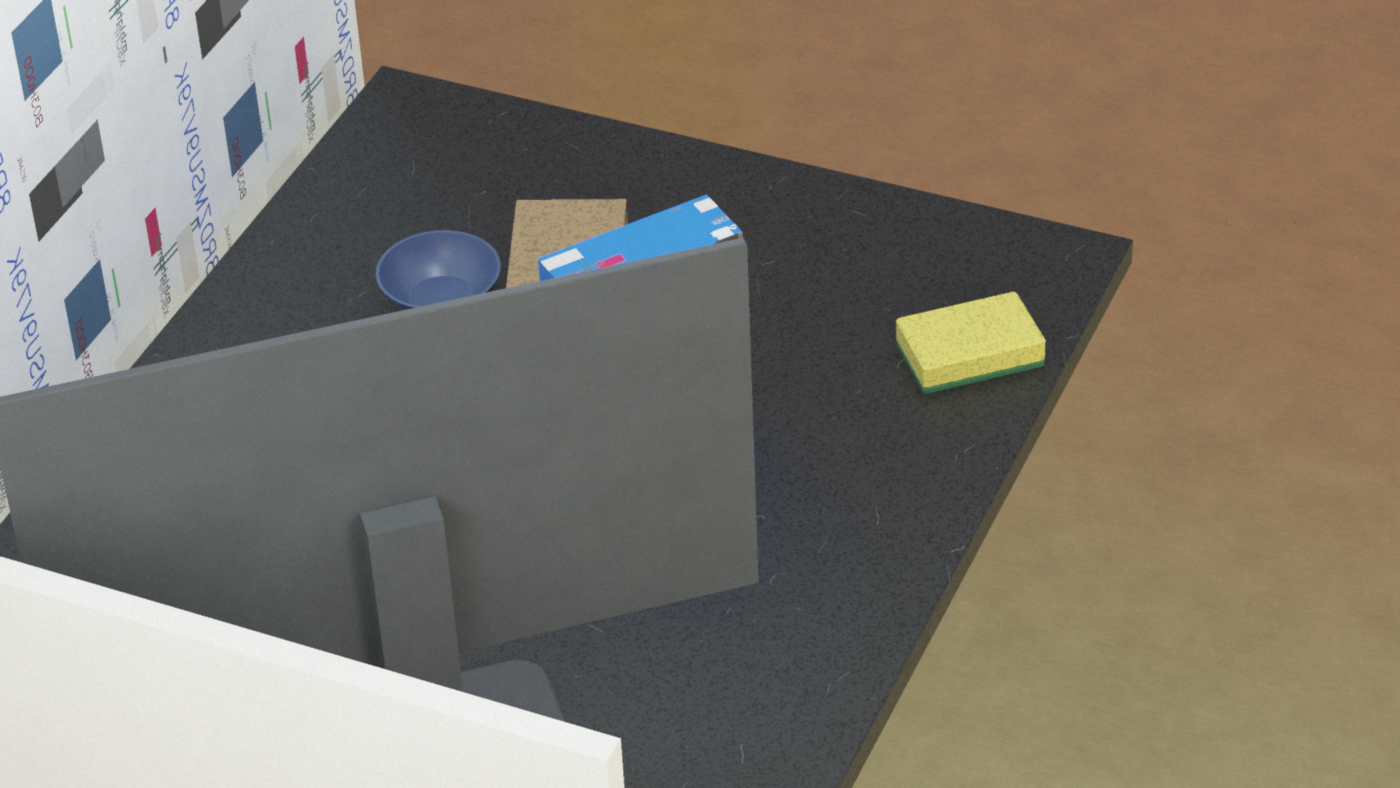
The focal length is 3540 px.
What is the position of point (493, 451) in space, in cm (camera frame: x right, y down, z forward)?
(-14.7, 4.1, 251.8)

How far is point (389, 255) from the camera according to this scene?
3.133 meters

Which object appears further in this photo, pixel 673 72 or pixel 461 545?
pixel 673 72

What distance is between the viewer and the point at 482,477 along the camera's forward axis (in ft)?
8.302

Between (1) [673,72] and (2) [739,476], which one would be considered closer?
(2) [739,476]

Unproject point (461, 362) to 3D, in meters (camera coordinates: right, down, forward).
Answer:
(-0.165, -0.022, 2.457)

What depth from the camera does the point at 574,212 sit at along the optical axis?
314.2 cm

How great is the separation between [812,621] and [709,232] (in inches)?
13.00

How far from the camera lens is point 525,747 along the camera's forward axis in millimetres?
2155

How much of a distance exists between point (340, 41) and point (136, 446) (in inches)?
40.51

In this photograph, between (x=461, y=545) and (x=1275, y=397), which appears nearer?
(x=461, y=545)

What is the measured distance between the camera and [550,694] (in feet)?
9.023

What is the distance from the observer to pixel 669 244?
9.434 ft

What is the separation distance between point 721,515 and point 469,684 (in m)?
0.276

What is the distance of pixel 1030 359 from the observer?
119.20 inches

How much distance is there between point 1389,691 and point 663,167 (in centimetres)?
96.4

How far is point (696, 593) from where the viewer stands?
266.7cm
